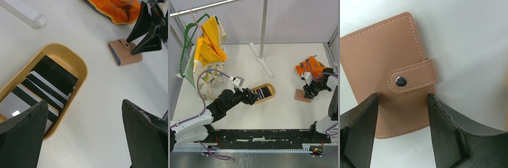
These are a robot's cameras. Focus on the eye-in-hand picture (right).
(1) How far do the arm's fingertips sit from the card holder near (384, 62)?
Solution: 3.5 cm
